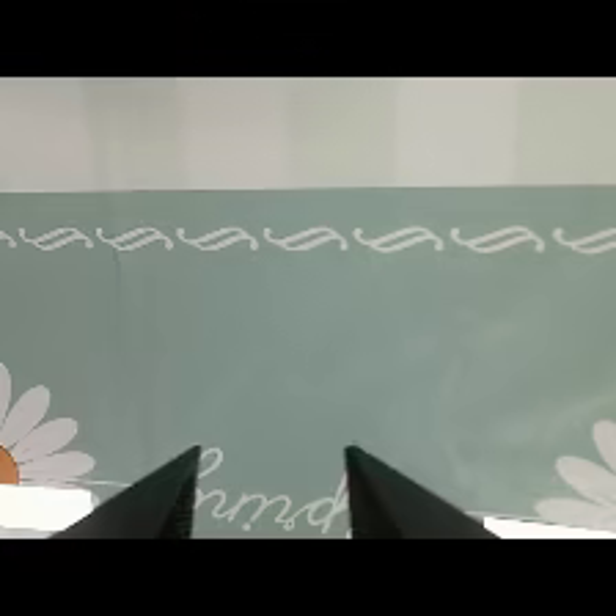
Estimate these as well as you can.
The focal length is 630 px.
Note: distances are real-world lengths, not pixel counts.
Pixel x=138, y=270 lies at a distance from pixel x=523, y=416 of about 176 millimeters.
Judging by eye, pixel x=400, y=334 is 264 millimeters from the camera.
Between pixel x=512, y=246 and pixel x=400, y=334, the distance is 56 millimeters.
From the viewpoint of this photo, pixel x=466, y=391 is 266 millimeters away.
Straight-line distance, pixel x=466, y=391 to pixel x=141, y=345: 145 millimeters.
